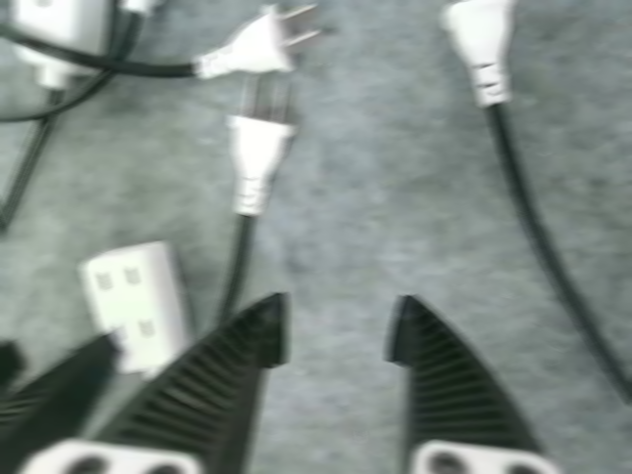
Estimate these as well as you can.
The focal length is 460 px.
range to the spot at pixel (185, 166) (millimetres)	201
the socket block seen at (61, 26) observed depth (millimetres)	180
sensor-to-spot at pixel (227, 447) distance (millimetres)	82
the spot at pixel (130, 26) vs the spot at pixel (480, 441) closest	spot at pixel (480, 441)
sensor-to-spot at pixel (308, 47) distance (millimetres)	191
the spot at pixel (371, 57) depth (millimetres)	188
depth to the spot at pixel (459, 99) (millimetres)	184
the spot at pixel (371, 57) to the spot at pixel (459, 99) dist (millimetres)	39
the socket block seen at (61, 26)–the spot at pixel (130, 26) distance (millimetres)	25
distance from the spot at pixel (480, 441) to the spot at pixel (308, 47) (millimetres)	162
